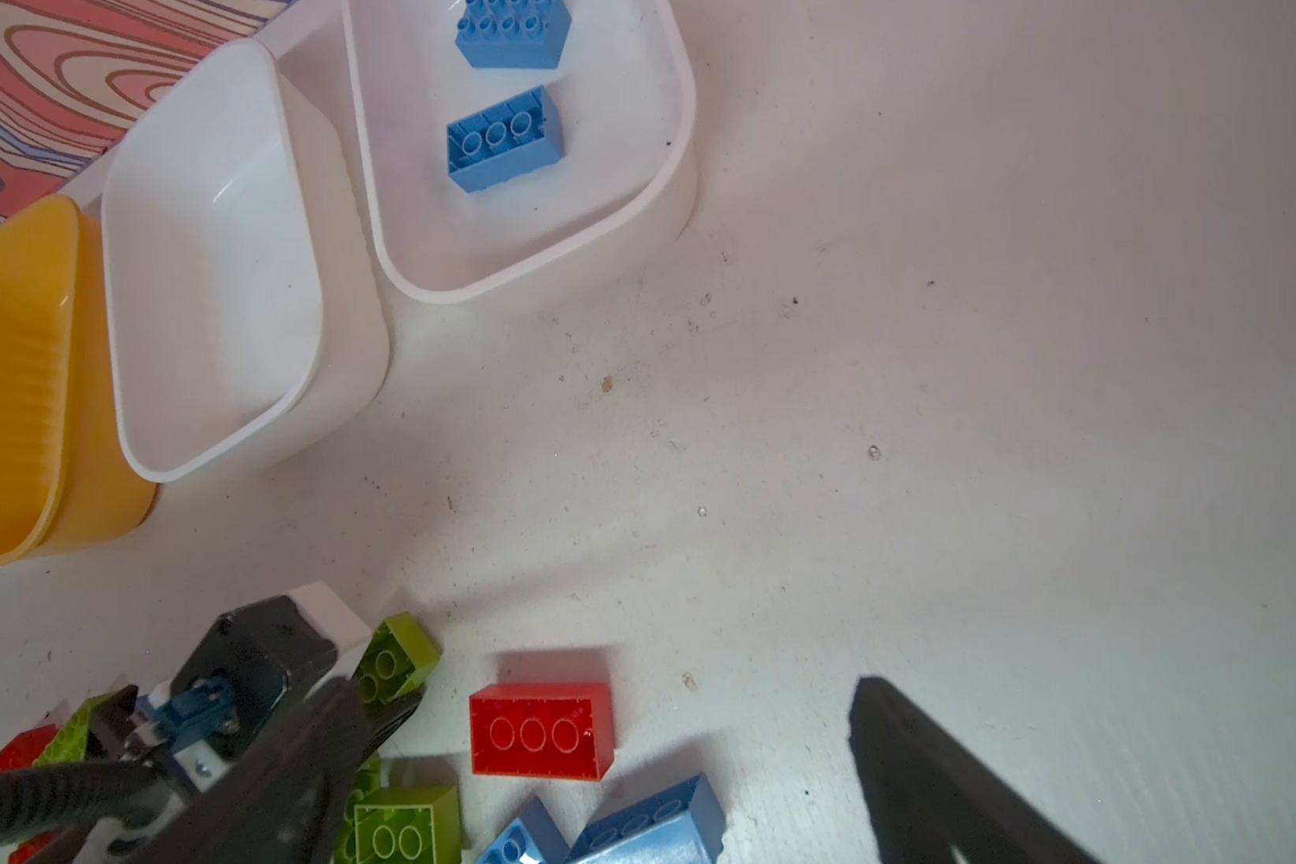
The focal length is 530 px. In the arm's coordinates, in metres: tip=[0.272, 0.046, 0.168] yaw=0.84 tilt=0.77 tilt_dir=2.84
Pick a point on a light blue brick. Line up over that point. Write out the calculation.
Light blue brick: pixel (663, 837)
Where the gripper would land: (725, 597)
Error right in the picture ~ -0.024 m
Error up in the picture ~ -0.080 m
Picture right, in the arm's axes = (cos(yaw), sin(yaw)) = (cos(0.84), sin(0.84)) = (0.667, 0.745)
Picture up, in the arm's axes = (-sin(yaw), cos(yaw)) = (-0.745, 0.667)
Move = error right * picture right + error up * picture up = -0.024 * (0.667, 0.745) + (-0.080) * (-0.745, 0.667) = (0.044, -0.071) m
Goal = tip + move = (0.272, 0.046) + (0.044, -0.071) = (0.316, -0.025) m
Length of the move = sqrt(0.044**2 + (-0.071)**2) = 0.084 m
Lined up already (within 0.02 m)? 0.084 >= 0.02, so no
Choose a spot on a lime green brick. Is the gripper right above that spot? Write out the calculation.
Lime green brick: pixel (406, 822)
Where the gripper would land: (725, 597)
Error right in the picture ~ -0.157 m
Error up in the picture ~ -0.102 m
Picture right, in the arm's axes = (cos(yaw), sin(yaw)) = (cos(0.84), sin(0.84)) = (0.667, 0.745)
Picture up, in the arm's axes = (-sin(yaw), cos(yaw)) = (-0.745, 0.667)
Move = error right * picture right + error up * picture up = -0.157 * (0.667, 0.745) + (-0.102) * (-0.745, 0.667) = (-0.029, -0.185) m
Goal = tip + move = (0.272, 0.046) + (-0.029, -0.185) = (0.243, -0.139) m
Length of the move = sqrt((-0.029)**2 + (-0.185)**2) = 0.187 m
Lined up (within 0.02 m)? 0.187 >= 0.02, so no
